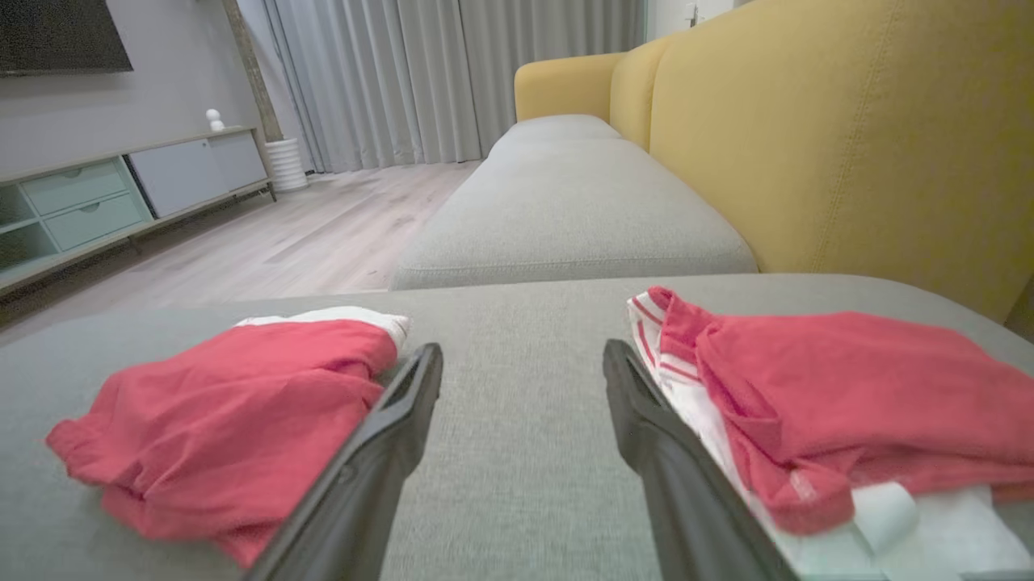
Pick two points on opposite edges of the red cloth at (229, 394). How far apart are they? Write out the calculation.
Real size ≈ 13.2 cm
Endpoints: (129, 525), (285, 323)
Size in the image = √((285 − 129)² + (525 − 323)²) = 255 px
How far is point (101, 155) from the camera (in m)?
1.638
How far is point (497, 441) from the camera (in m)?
0.219
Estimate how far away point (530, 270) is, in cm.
56.2
